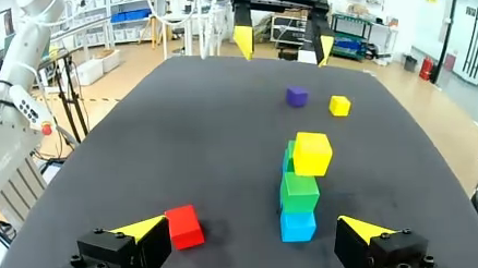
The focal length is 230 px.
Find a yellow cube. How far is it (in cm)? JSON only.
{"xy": [313, 153], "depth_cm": 20.3}
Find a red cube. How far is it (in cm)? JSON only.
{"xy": [184, 228], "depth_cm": 19.2}
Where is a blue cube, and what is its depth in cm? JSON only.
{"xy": [299, 226], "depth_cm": 20.8}
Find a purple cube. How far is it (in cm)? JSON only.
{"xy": [296, 95], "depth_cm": 43.9}
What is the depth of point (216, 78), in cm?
54.0
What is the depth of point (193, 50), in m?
3.07
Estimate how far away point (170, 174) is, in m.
0.28
